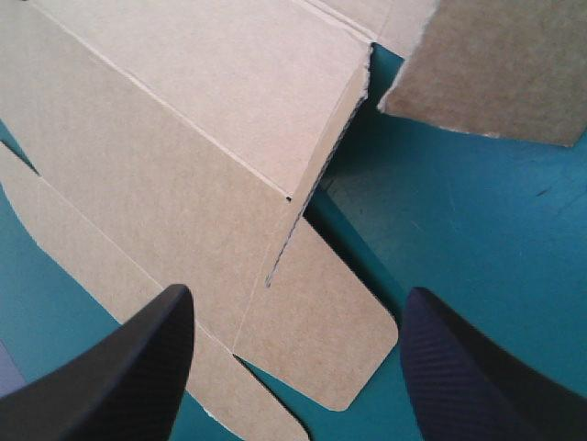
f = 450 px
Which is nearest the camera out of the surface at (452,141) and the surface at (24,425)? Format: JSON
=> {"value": "surface at (24,425)"}
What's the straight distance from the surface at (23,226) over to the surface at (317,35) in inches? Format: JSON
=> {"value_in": 18.3}
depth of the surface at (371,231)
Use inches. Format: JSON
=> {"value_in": 10.4}
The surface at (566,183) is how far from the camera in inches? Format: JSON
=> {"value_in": 7.8}
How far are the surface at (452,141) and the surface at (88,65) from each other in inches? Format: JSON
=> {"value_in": 11.1}
